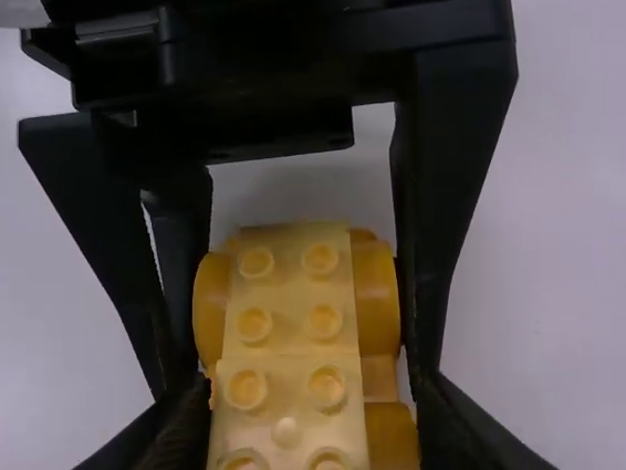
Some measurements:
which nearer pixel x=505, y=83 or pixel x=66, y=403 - Pixel x=505, y=83.
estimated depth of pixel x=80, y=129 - 8.3 cm.
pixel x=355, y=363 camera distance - 9.5 cm.
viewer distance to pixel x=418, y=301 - 9.9 cm.
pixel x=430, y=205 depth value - 8.9 cm.
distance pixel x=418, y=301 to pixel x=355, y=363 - 2.0 cm.
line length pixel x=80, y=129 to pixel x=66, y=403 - 9.8 cm.
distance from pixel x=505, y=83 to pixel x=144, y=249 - 8.0 cm.
